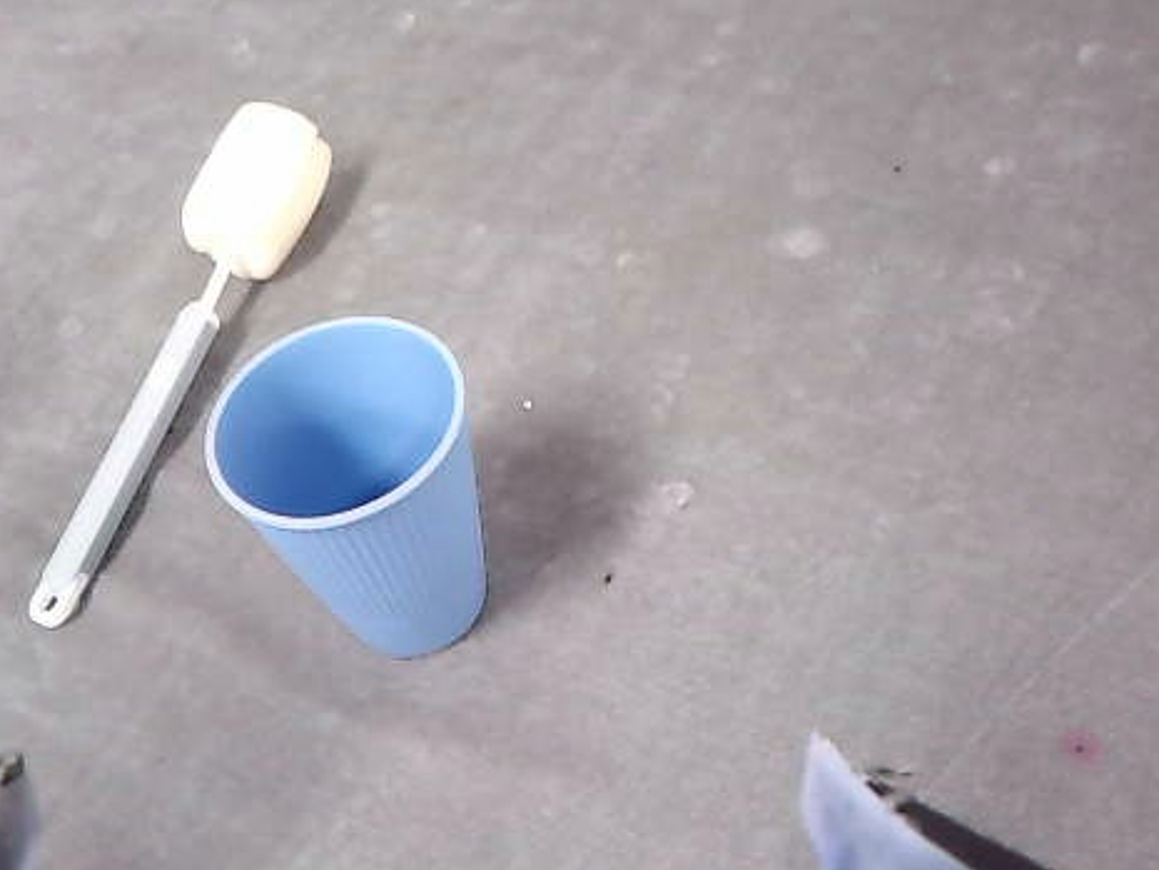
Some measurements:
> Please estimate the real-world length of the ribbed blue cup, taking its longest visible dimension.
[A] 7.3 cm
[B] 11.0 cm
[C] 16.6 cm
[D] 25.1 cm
B
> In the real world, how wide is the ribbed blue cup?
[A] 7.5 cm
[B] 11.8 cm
A
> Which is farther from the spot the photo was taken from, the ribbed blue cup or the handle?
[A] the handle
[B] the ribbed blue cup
A
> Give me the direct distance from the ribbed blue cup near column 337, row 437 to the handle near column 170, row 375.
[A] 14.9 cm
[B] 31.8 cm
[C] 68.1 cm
A
